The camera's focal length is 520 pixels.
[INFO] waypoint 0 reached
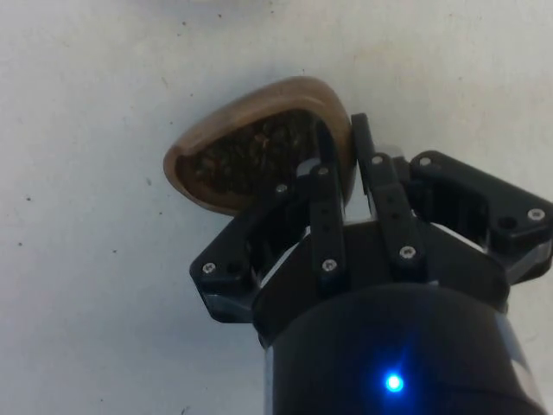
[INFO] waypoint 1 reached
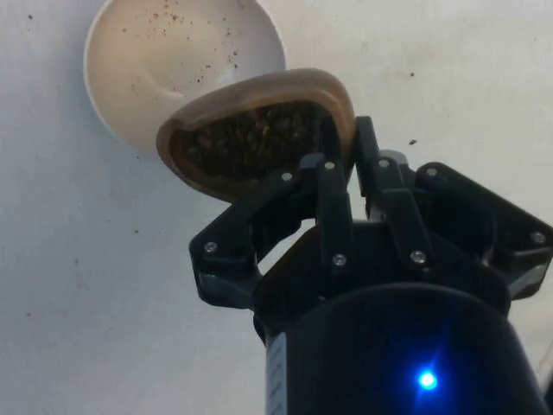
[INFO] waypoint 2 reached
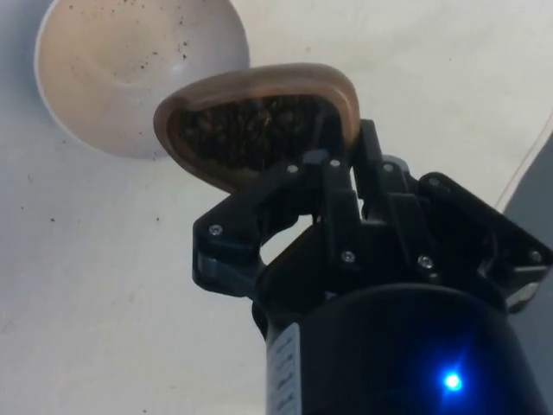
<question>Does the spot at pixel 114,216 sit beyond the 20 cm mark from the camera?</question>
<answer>yes</answer>
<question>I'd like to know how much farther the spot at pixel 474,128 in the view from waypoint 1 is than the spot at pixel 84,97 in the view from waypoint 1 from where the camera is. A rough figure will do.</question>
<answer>~6 cm</answer>
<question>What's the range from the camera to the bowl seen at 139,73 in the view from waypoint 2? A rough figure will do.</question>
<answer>~35 cm</answer>
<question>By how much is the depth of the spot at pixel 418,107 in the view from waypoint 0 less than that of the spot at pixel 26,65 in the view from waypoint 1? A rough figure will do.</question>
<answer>5 cm</answer>
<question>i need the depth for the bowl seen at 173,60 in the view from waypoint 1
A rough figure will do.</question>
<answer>~36 cm</answer>
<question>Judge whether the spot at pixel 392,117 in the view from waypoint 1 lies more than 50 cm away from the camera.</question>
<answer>no</answer>
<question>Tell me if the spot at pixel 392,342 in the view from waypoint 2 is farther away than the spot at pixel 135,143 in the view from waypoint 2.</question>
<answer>no</answer>
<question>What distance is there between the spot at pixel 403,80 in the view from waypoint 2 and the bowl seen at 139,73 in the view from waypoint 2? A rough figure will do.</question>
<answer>~21 cm</answer>
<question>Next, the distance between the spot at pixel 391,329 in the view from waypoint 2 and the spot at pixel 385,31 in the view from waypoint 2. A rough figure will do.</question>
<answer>~33 cm</answer>
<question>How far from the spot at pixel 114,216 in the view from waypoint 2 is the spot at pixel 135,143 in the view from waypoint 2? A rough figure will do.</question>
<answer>~10 cm</answer>
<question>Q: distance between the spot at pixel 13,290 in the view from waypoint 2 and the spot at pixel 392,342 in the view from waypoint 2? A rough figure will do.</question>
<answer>~40 cm</answer>
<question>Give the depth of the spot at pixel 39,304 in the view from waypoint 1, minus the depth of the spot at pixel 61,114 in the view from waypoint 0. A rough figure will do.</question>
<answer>13 cm</answer>
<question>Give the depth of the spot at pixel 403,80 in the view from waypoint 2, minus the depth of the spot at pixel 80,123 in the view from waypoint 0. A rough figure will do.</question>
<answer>10 cm</answer>
